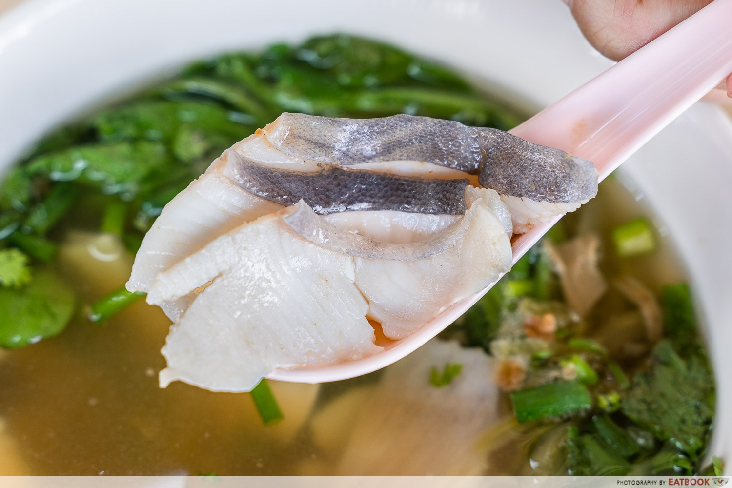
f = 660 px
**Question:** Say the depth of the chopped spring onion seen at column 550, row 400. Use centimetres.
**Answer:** About 13.8 cm.

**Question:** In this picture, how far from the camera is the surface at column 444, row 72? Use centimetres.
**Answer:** I'd estimate 17.5 cm.

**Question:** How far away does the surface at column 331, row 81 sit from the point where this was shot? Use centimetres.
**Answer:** I'd estimate 17.4 cm.

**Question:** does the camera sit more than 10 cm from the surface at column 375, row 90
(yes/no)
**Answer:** yes

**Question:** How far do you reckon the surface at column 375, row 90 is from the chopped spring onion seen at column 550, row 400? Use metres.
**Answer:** Roughly 0.090 m.

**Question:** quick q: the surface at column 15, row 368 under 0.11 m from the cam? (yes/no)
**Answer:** no

